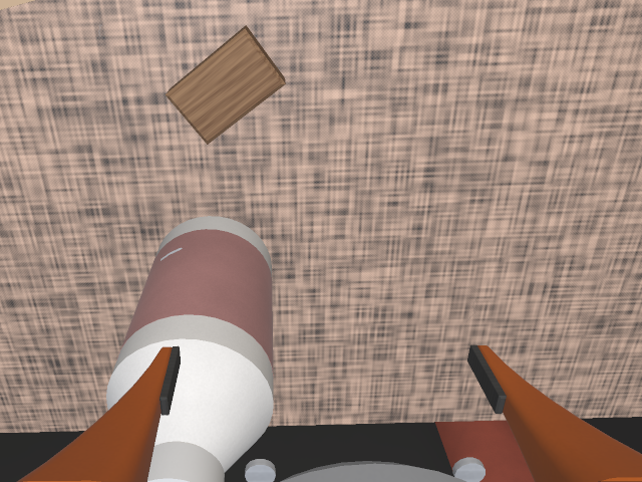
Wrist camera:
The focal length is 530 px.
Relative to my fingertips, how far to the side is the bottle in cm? 3 centimetres to the left
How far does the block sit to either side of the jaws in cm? 3 centimetres to the left
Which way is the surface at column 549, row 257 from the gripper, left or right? right
